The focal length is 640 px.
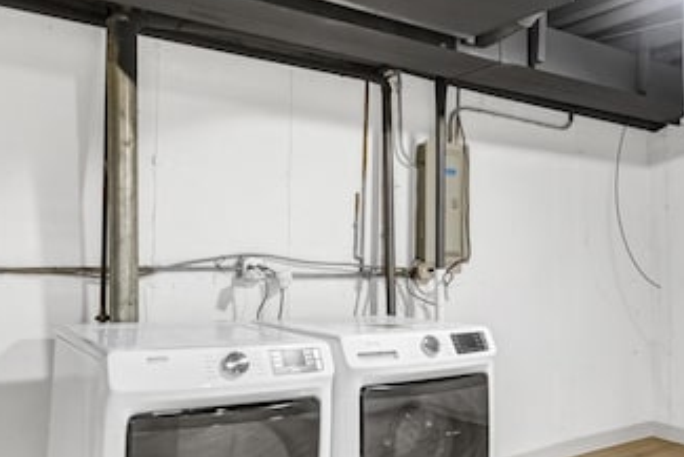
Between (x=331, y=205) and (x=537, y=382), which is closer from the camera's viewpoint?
(x=331, y=205)

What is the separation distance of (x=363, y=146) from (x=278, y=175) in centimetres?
48

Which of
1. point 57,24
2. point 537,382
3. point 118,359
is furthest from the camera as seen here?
point 537,382

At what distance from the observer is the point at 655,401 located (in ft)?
13.8

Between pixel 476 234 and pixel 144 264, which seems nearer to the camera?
pixel 144 264

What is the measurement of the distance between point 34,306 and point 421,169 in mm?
1832

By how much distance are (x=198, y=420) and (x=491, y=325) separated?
219 centimetres

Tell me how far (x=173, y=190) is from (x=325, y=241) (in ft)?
2.40

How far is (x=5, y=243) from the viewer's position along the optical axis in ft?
7.49

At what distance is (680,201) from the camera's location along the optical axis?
13.6ft

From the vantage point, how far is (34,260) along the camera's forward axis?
2320mm

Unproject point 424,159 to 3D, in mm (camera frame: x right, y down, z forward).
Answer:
(419, -350, 3197)

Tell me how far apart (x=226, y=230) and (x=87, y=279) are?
563 millimetres

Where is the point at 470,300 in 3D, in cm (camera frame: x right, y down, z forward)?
(69, 39, 339)

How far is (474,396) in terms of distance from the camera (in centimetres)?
215

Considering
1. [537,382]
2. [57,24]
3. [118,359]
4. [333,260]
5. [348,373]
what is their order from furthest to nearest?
[537,382] → [333,260] → [57,24] → [348,373] → [118,359]

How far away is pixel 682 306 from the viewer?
412cm

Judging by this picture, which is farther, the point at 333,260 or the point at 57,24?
the point at 333,260

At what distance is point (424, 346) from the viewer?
6.71 feet

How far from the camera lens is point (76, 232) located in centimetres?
239

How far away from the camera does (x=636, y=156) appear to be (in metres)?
4.23

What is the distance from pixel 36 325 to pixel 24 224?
0.36m

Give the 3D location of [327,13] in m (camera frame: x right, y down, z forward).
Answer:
(-0.05, -0.81, 2.40)
